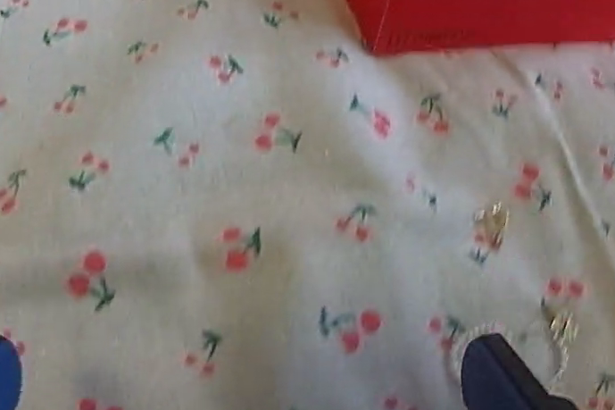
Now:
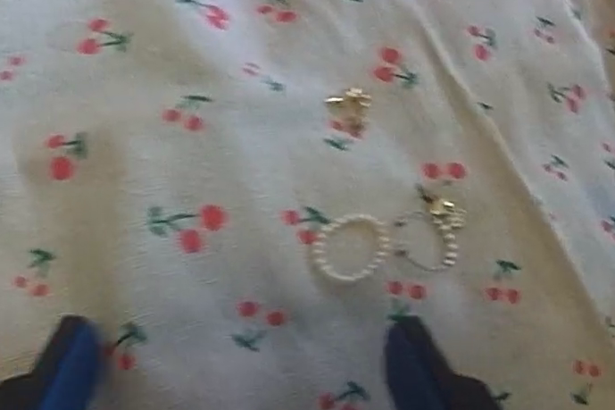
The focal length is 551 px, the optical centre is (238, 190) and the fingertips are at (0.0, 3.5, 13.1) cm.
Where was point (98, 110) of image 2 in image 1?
[271, 209]
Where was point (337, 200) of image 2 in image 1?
[474, 311]
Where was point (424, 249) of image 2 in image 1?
[541, 360]
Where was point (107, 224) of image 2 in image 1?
[277, 320]
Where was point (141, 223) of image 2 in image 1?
[309, 323]
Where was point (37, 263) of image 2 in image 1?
[208, 346]
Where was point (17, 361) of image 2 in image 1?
out of view
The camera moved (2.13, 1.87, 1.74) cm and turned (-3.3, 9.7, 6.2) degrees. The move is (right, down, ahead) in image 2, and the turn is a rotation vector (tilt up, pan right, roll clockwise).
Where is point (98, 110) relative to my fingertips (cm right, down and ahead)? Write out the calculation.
In image 1: (271, 209)
Lens distortion: small
Without the rotation = (271, 209) rotated by (3.3, -9.7, -6.2) degrees = (178, 179)
Shift in x = 178 − 98 = 80 px
Pixels from centre = 178 − 238 = -60 px
Depth = (focal length × move right − pixels from centre × move ahead) / shift = (551 × 2.13 − (-60) × 1.74) / 80 = (1173.63 − (-104.4)) / 80 = 1278.03 / 80 = 16.0 cm
Right of the camera ≈ -4.2 cm
Down from the camera ≈ -2.4 cm
From the fingertips = (right, down, depth) − fingertips = (-4.2, -2.4, 16.0) − (0.0, 3.5, 13.1) = (-4.2, -5.9, 2.9) cm
Between the fingers? no
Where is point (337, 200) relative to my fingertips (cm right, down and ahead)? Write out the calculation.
In image 1: (474, 311)
Lens distortion: too large to triangulate
Depth by eye ≈ 14.8 cm
Right of the camera = (x − centre x) × depth / focal length = (337 − 238) × 14.8 / 551 = 2.7 cm
Down from the camera = (y − centre y) × depth / focal length = (200 − 190) × 14.8 / 551 = 0.3 cm
From the fingertips = (right, down, depth) − fingertips = (2.7, 0.3, 14.8) − (0.0, 3.5, 13.1) = (2.7, -3.2, 1.7) cm
Between the fingers? no
